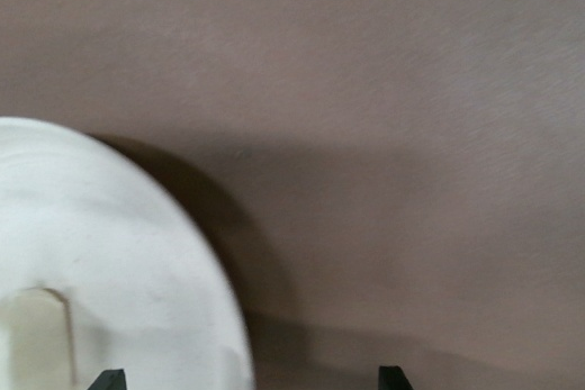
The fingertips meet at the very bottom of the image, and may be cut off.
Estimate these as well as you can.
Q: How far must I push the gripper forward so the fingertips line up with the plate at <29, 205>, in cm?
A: 4.1 centimetres
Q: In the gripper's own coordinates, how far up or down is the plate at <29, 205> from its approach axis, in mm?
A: Up: 62 millimetres
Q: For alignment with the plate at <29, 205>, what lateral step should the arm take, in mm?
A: Left: 103 millimetres
